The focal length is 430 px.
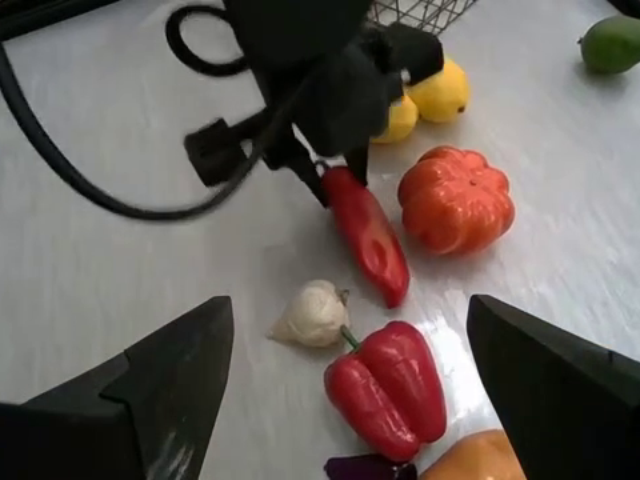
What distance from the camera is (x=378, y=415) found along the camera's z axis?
0.251m

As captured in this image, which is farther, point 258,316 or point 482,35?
point 482,35

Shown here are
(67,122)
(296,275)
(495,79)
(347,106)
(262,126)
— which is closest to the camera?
(347,106)

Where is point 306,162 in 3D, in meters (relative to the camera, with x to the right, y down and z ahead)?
(-0.010, -0.053, 0.295)

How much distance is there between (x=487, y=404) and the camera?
0.290 meters

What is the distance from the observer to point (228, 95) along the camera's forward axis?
0.478 m

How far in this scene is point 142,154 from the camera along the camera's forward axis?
453mm

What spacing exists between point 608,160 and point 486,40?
18.3 centimetres

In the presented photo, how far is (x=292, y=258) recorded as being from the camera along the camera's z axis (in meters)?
0.365

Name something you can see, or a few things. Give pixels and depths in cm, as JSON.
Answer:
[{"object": "long red pepper", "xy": [367, 240], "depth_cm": 31.9}]

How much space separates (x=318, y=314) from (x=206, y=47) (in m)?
0.397

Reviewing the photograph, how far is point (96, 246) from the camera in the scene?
1.318ft

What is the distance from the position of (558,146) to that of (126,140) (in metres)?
0.430

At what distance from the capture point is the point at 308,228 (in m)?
0.376

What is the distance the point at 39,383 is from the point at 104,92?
34.4 cm

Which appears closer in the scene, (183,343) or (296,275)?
(183,343)

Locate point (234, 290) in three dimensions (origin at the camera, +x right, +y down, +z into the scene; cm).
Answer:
(-7.2, 4.2, 35.9)

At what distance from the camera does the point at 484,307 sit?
0.324ft
